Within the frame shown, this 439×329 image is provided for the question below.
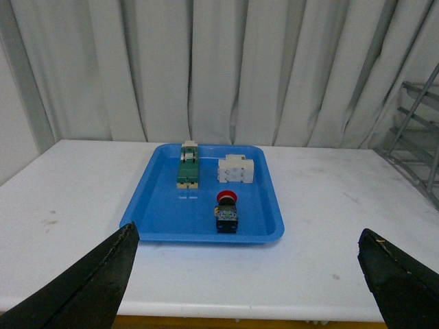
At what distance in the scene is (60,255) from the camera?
41.6 cm

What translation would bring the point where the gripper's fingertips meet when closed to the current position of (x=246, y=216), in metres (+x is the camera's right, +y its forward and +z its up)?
(0.041, 0.400, -0.067)

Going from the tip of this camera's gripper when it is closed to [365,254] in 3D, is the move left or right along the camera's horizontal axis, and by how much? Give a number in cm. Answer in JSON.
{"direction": "right", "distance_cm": 4.2}

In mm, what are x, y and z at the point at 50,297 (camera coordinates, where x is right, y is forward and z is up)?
(-40, 64, -30)

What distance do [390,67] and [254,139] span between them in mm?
356

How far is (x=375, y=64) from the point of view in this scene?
0.62 meters

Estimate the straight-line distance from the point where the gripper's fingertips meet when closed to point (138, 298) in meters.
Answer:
0.32

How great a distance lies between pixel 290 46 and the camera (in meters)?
0.61

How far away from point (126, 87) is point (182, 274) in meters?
0.47

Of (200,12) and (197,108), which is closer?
(200,12)

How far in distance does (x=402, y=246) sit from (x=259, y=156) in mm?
327

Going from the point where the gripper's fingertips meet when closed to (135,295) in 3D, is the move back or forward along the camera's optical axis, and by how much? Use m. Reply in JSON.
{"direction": "forward", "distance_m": 0.260}

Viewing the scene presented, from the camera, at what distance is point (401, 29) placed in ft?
1.88

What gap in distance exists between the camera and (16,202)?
0.53 m

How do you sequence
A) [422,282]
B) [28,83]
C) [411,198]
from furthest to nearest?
1. [28,83]
2. [411,198]
3. [422,282]

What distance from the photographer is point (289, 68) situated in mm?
635

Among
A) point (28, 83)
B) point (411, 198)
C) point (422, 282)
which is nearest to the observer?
point (422, 282)

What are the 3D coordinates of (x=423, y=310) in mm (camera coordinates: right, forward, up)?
(53, 71, -37)

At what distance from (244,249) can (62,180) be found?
426 mm

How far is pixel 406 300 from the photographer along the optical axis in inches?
3.03

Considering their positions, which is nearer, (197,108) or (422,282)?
(422,282)

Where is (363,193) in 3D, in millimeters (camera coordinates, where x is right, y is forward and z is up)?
(309, 582, -52)

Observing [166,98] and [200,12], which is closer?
[200,12]

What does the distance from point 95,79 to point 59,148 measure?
0.695ft

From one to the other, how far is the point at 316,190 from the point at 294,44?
32.4 centimetres

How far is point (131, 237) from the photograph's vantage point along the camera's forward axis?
9.3 centimetres

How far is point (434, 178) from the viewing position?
562 mm
